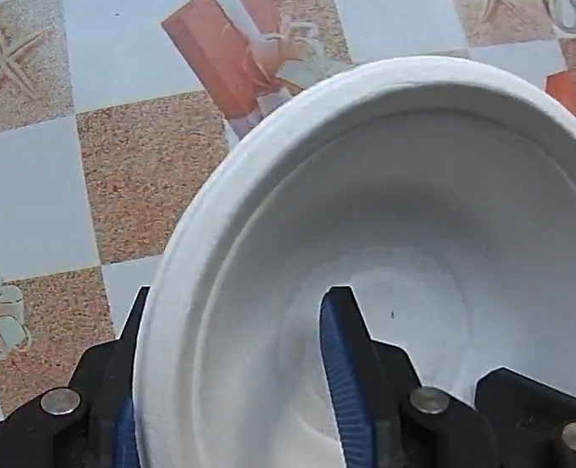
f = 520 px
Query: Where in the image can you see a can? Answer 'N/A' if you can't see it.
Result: N/A
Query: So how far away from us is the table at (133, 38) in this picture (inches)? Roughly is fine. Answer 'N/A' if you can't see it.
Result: Around 8 in
